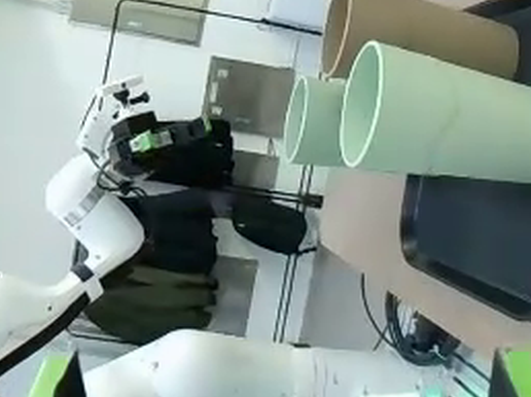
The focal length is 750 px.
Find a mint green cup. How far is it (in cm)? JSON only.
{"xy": [422, 116], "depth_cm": 46.6}
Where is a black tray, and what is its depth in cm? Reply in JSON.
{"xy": [505, 241], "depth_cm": 59.2}
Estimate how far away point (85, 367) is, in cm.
419.4
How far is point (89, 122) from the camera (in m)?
1.140
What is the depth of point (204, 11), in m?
4.403
